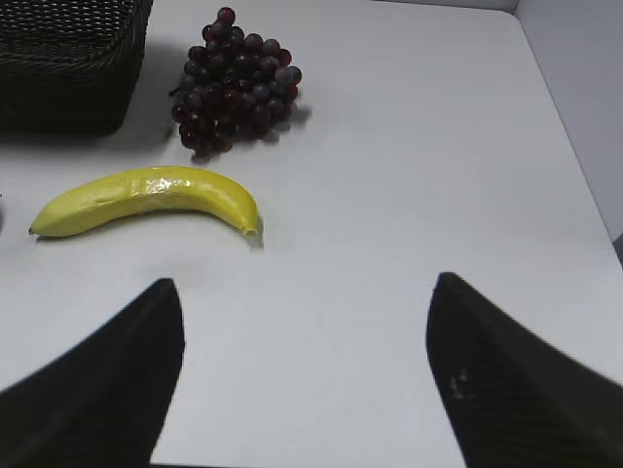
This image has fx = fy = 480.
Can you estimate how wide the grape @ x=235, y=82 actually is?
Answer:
114 mm
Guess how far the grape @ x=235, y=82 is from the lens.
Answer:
490 mm
